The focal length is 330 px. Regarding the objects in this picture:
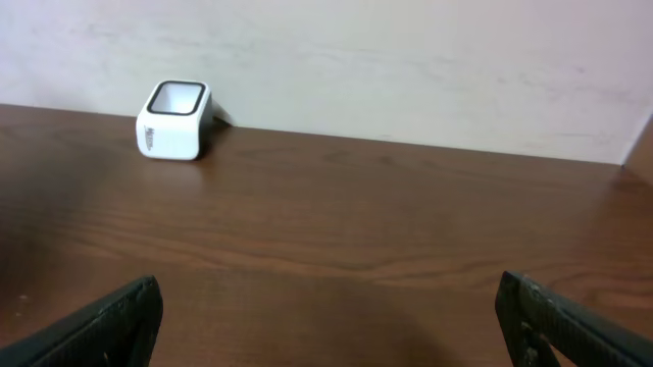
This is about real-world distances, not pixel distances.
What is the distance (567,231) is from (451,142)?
0.788ft

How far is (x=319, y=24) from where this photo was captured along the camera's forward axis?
51.4cm

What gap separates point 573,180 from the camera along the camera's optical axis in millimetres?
536

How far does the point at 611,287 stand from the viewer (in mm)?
336

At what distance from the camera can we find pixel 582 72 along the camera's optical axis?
1.717 ft

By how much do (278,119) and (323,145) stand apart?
0.326 ft

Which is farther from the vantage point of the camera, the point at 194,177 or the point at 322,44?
the point at 322,44

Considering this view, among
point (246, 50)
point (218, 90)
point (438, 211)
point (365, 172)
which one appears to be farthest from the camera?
point (218, 90)

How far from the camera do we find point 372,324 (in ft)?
0.911

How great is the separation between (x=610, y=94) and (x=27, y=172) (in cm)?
87.1

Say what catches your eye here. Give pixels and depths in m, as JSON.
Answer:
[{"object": "scanner", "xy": [174, 120], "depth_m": 0.454}]

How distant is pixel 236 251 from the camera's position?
337mm

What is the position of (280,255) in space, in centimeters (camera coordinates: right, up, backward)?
(-4.4, -7.5, -33.8)

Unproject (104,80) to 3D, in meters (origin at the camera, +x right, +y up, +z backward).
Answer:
(-0.386, 0.180, -0.578)

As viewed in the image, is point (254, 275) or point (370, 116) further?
point (370, 116)

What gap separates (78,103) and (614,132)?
95.8 centimetres

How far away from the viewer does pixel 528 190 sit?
1.626ft

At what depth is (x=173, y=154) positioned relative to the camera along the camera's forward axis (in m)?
0.472
